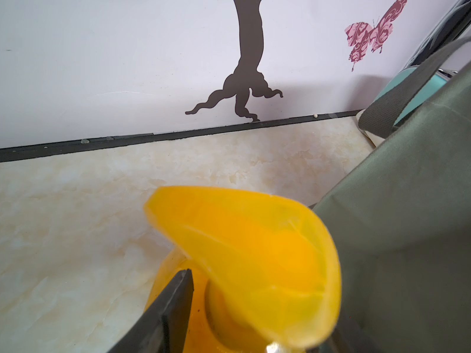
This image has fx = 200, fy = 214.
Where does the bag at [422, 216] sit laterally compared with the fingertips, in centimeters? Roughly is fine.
It's 17 cm to the right.
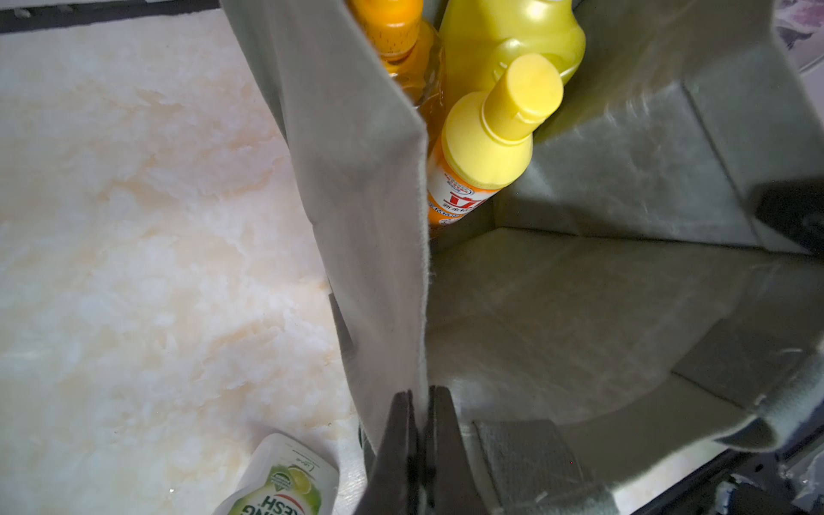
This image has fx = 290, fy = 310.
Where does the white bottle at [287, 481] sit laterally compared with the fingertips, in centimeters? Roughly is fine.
It's 10 cm to the left.
